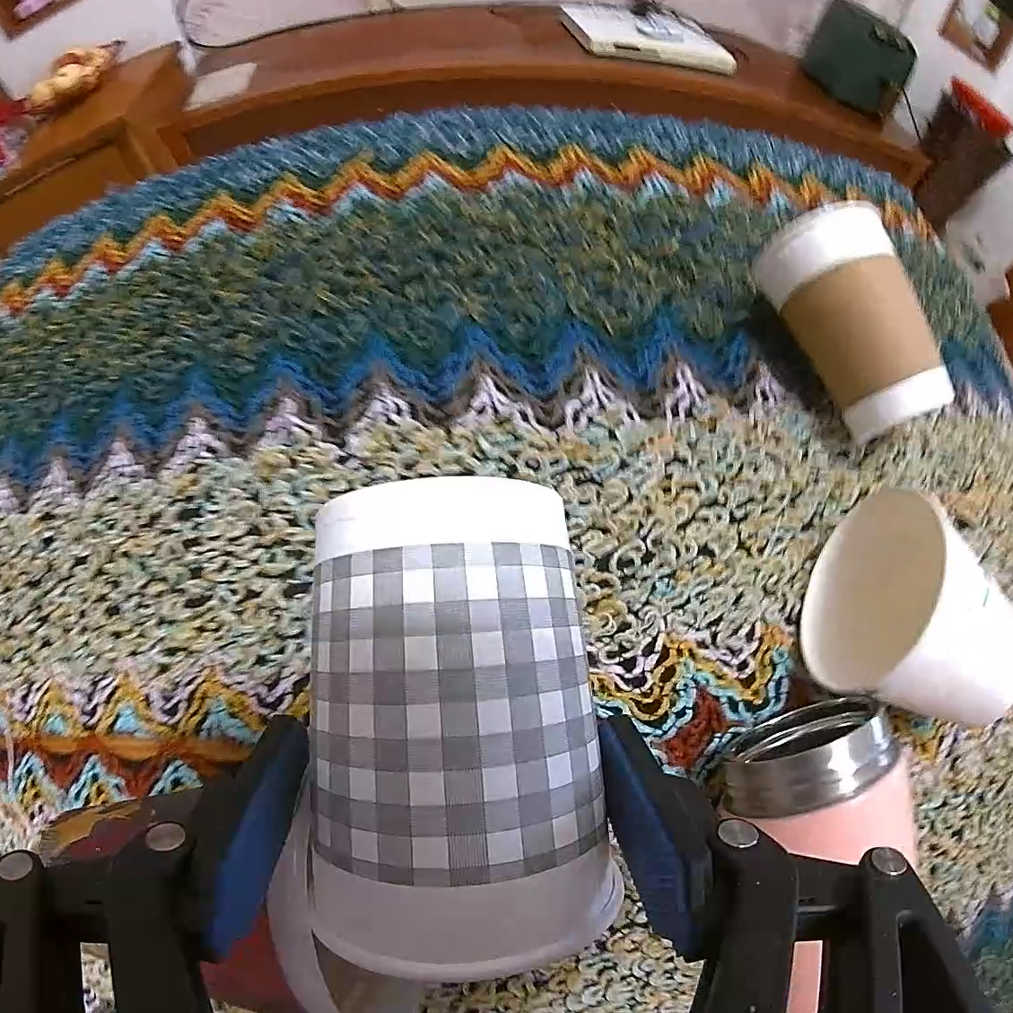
Taking the brown-sleeved cup at x=830, y=274 as the fixed target, in which direction, right or left, must the grey checked paper cup at x=456, y=780 travel within the frame? Right
If the fingers spread to 8.1 centimeters, is the grey checked paper cup at x=456, y=780 too wide for them? No
which way does the white cup at x=904, y=618 need to move to get to the grey checked paper cup at x=456, y=780? left or right? Left
In the photo, compared with the grey checked paper cup at x=456, y=780, is the white cup at x=904, y=618 down or up? Up
Assuming the knitted cloth at x=276, y=327 stays put, should the grey checked paper cup at x=456, y=780 be carried down or up in the picture to reach it? Up
Is the white cup at x=904, y=618 closer to the camera or farther from it than the knitted cloth at x=276, y=327? Closer
Direction check: does moving the knitted cloth at x=276, y=327 to the grey checked paper cup at x=456, y=780 mean going left or right in the image? Right
Compared with the grey checked paper cup at x=456, y=780, is the brown-sleeved cup at x=830, y=274 closer to the camera or farther from it? Farther
